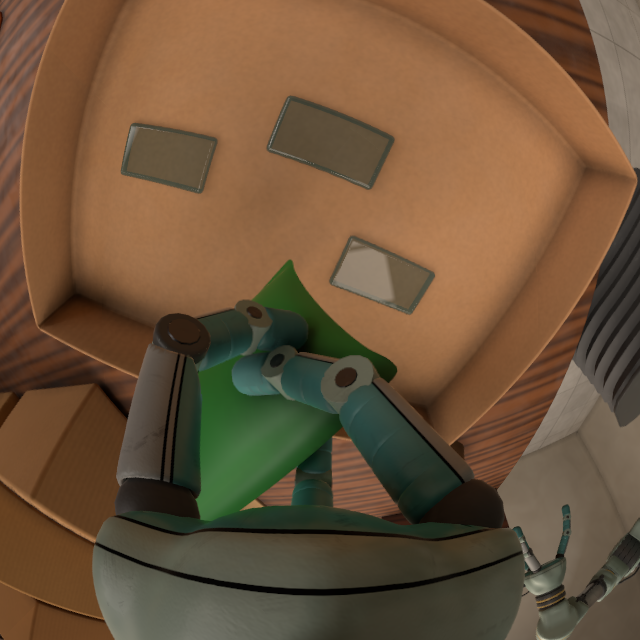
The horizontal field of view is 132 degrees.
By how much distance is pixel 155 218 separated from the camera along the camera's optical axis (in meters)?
0.21

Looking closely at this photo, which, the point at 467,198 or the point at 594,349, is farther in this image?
the point at 594,349

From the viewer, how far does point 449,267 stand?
0.24 metres

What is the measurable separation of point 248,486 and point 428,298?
0.23 m

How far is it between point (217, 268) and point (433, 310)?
0.712ft

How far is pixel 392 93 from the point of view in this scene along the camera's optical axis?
16.1cm

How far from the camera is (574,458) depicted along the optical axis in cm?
176.1

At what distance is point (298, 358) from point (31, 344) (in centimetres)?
56.2

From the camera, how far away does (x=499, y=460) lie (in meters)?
0.50

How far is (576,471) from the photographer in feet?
5.39

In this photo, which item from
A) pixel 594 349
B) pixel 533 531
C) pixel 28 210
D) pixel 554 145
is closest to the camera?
pixel 28 210

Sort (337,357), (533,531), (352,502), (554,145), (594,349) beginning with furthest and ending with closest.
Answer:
(533,531) → (352,502) → (594,349) → (554,145) → (337,357)

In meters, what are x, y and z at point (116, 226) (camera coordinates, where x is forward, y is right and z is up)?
(0.214, -0.203, 0.093)

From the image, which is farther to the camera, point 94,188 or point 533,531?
point 533,531

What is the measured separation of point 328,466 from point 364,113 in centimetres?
23.9

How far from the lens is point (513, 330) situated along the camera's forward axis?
24.9 cm

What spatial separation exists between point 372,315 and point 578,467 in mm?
3302

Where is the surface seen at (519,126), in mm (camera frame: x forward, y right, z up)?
(162, 181, 175)

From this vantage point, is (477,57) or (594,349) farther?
(594,349)

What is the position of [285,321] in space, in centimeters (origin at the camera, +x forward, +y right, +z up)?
(11.3, -1.4, -0.1)

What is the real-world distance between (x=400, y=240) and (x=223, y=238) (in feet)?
0.51

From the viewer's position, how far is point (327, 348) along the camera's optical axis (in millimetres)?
117

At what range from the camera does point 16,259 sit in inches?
8.81
